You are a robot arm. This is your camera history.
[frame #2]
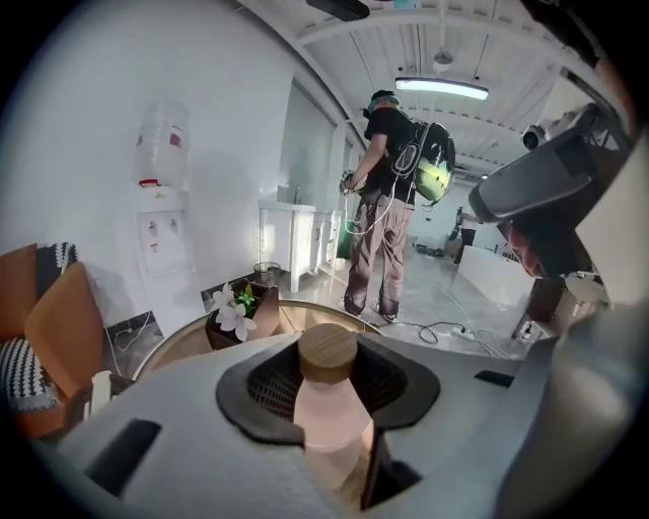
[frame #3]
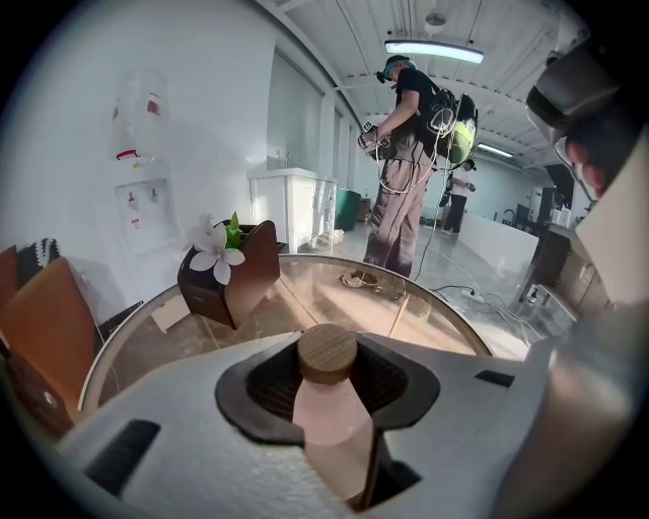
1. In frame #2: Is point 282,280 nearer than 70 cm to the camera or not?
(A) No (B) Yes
A
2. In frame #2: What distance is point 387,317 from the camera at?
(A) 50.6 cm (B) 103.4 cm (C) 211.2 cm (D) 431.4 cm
B
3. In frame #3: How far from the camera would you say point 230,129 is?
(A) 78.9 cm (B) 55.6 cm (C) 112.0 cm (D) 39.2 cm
A
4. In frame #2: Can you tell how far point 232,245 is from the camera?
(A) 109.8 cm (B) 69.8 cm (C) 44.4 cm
A
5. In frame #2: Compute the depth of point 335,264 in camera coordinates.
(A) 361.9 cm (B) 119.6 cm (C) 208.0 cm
C
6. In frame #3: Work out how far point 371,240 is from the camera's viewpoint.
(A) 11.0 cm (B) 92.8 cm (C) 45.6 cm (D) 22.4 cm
B
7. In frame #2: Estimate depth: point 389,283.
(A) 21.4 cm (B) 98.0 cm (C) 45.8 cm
B
